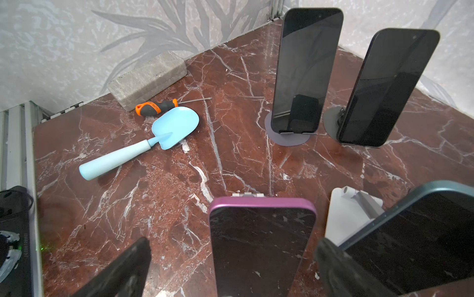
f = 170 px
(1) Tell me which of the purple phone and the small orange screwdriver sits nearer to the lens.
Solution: The purple phone
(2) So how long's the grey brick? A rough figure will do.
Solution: Roughly 0.16 m
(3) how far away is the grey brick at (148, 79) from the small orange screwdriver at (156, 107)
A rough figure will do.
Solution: Roughly 0.07 m
